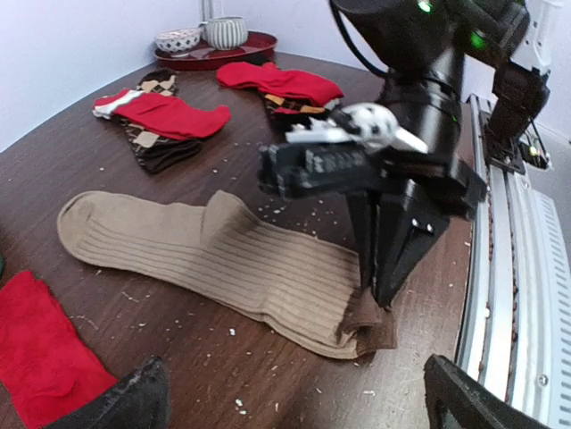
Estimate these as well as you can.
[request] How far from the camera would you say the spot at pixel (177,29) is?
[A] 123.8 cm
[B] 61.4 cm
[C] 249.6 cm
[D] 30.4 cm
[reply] [B]
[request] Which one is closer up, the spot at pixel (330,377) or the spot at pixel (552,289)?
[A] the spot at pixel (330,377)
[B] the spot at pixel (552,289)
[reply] [A]
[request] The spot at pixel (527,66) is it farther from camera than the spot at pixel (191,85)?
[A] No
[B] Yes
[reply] [A]
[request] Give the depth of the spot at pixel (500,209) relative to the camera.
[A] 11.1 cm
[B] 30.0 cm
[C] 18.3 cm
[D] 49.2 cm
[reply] [B]
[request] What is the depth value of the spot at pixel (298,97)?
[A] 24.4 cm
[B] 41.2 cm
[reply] [B]
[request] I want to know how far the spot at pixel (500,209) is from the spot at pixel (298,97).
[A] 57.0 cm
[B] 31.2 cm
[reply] [B]
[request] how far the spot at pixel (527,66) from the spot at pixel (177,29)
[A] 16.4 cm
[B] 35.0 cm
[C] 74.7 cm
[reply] [C]
